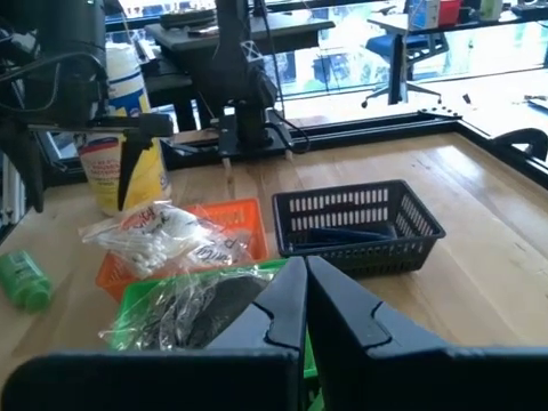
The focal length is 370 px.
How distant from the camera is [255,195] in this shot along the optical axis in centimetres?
53.9

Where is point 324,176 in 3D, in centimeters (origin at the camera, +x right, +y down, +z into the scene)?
(7.8, -4.5, 57.2)

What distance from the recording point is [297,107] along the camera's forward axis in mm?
3349

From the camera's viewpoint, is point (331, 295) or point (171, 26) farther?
point (171, 26)

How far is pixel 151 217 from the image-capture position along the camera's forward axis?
1.213 ft

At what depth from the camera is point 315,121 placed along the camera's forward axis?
73.9 cm

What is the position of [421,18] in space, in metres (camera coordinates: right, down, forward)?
(0.837, -1.058, 2.076)

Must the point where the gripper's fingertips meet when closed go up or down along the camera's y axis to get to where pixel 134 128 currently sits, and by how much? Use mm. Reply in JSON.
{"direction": "up", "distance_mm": 95}

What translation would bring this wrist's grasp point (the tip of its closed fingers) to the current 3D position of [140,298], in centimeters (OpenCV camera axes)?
(-12.2, 5.9, 19.8)

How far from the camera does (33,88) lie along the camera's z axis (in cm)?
29.4

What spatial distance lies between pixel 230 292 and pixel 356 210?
0.207 meters

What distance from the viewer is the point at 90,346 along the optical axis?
0.334 metres

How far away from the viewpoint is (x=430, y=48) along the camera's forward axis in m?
3.057

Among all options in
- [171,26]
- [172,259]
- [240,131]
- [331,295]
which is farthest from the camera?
[171,26]

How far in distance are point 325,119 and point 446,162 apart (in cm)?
26.1

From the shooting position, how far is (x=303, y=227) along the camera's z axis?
1.450 ft

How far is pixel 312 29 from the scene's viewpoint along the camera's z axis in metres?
0.997

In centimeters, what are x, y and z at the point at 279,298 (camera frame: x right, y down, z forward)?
(0.1, 1.9, 7.5)

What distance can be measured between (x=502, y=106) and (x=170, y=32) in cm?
312.1

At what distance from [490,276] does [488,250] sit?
0.139 feet

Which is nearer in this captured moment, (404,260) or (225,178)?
(404,260)

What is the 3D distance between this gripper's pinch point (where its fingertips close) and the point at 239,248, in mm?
237

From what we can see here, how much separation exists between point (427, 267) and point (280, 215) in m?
0.168

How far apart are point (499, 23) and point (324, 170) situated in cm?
219.5

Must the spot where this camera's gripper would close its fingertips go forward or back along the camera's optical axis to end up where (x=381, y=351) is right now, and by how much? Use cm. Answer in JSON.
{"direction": "back", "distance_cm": 5.3}

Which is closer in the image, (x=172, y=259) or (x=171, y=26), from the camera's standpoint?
(x=172, y=259)

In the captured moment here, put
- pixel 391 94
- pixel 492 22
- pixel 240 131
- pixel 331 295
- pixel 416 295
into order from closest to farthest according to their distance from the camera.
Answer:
pixel 331 295 → pixel 416 295 → pixel 240 131 → pixel 492 22 → pixel 391 94
